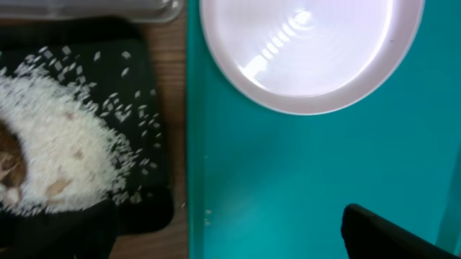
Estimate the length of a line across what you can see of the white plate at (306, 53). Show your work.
Real size ~ 17.0 cm
Edges: (213, 57), (403, 57)
Size in pixels = 403 - 213 = 190 px
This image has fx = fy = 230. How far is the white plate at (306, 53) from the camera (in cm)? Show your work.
Distance = focal length * real size / size in pixels = 230 * 17.0 / 190 = 20.6 cm
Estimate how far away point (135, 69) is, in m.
0.22
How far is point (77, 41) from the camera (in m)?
0.21
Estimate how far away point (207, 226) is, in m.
0.26
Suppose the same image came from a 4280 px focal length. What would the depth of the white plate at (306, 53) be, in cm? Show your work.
Distance = focal length * real size / size in pixels = 4280 * 17.0 / 190 = 382.9 cm
